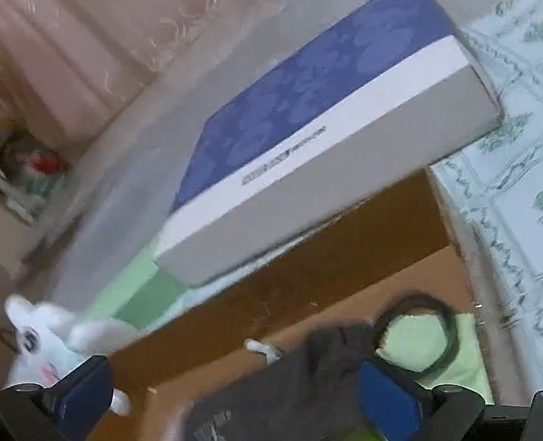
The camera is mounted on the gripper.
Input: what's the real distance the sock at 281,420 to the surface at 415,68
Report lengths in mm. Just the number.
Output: 268
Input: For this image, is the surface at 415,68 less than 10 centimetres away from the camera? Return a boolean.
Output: false
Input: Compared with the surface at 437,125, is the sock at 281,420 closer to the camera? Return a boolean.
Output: true
